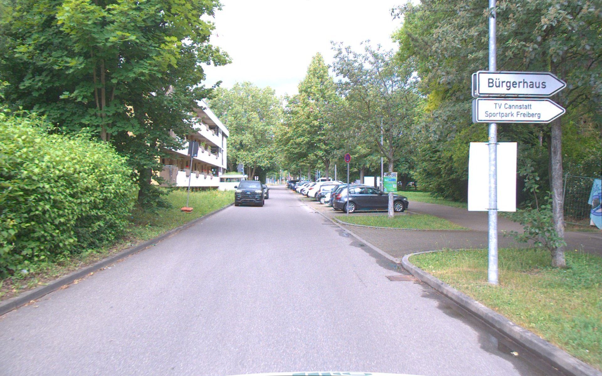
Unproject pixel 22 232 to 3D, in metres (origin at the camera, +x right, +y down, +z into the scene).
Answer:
(-4.10, 0.65, 7.32)

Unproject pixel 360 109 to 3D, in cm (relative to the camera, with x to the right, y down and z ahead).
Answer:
(233, -307, 2150)

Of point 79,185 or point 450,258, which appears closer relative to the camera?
point 79,185

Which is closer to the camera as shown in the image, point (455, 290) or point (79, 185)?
point (455, 290)

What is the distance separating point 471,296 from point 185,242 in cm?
874

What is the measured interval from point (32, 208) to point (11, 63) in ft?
23.7

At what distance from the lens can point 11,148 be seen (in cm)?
747

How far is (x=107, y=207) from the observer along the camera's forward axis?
420 inches

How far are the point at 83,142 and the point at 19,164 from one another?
4830mm

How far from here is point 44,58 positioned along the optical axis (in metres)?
12.1

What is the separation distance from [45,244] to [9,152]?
1573 millimetres

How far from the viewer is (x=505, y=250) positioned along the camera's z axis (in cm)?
1193

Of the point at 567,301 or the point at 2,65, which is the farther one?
the point at 2,65

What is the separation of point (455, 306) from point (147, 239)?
27.2 ft

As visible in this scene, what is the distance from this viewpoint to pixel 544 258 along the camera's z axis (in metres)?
10.2

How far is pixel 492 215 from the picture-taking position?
24307 mm

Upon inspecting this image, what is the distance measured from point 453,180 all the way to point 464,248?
23021mm

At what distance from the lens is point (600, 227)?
1946 cm

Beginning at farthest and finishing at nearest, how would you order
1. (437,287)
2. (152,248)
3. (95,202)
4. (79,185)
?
(152,248) → (95,202) → (79,185) → (437,287)

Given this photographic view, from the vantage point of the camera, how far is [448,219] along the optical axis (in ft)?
71.6

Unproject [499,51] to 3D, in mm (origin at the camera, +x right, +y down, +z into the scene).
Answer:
(3511, -2307, 9204)

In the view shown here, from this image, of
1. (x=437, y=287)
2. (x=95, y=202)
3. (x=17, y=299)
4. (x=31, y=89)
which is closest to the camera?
(x=17, y=299)

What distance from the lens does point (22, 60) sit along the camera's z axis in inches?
492
